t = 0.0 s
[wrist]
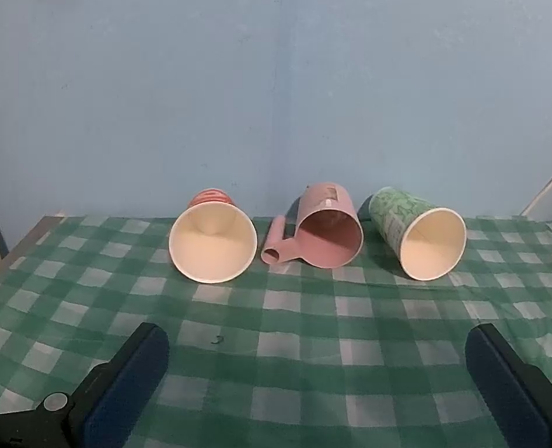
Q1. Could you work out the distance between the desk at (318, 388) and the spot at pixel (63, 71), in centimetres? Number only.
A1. 48.3

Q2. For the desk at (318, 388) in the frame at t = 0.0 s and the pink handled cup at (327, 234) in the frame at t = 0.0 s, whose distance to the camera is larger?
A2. pink handled cup

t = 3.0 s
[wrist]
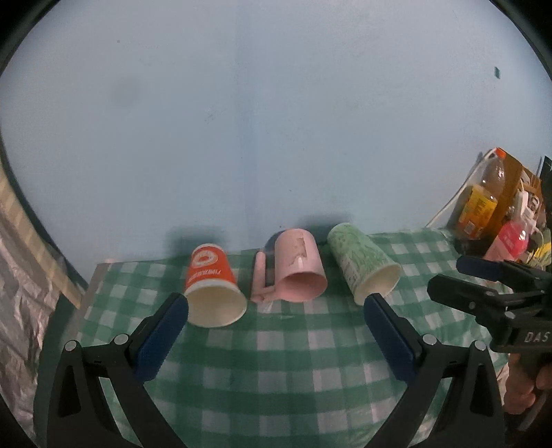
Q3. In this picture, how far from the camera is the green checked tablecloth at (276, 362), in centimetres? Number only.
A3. 23.8

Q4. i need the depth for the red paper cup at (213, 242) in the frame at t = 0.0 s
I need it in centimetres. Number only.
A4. 40.1

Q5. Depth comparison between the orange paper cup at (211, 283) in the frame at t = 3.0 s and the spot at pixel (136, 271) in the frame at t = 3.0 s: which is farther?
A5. spot at pixel (136, 271) in the frame at t = 3.0 s

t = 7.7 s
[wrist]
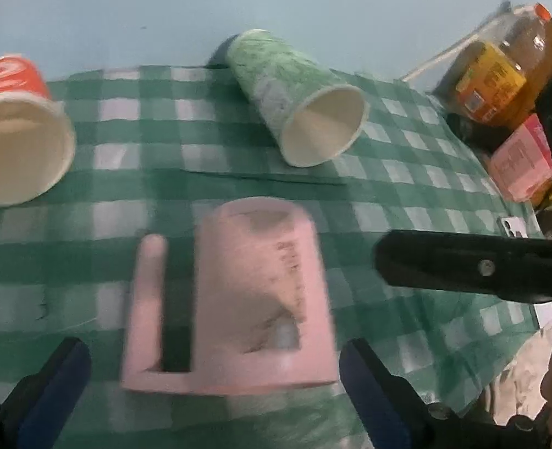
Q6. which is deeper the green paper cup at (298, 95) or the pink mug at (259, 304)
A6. green paper cup

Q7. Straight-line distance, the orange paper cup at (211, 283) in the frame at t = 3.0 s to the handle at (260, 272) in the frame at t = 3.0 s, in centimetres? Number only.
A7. 10.7

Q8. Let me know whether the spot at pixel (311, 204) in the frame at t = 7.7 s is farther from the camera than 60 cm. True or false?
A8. false

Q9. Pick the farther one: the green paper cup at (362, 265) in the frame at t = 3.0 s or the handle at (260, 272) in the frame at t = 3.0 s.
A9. handle

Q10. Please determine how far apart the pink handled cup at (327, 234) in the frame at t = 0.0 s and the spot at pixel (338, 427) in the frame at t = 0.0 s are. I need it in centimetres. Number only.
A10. 24.3

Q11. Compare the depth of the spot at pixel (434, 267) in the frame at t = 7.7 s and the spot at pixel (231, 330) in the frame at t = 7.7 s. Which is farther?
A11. spot at pixel (231, 330) in the frame at t = 7.7 s

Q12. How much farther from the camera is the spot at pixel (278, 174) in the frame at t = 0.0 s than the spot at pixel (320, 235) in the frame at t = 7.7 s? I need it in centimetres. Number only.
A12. 21.0

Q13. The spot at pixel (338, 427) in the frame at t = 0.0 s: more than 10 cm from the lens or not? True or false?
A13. true

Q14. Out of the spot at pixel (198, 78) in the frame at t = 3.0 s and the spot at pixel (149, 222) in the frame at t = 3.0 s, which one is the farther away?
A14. spot at pixel (149, 222) in the frame at t = 3.0 s

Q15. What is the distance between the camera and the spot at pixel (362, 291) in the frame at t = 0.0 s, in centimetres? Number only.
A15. 36.2

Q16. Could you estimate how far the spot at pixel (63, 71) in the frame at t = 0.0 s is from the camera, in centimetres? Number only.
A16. 39.5

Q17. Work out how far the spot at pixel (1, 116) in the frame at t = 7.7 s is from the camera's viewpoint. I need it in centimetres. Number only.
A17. 14.6

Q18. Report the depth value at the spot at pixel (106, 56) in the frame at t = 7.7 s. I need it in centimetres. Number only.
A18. 26.9

